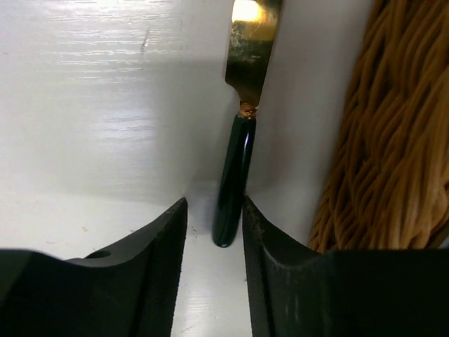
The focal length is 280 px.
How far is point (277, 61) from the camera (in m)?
0.106
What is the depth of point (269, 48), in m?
0.101
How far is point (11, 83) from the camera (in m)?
0.105
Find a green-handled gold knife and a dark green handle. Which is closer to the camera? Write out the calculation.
Green-handled gold knife: at (255, 17), depth: about 9.5 cm
Dark green handle: at (234, 175), depth: about 13.1 cm
Depths: 9.5 < 13.1
Closer: green-handled gold knife
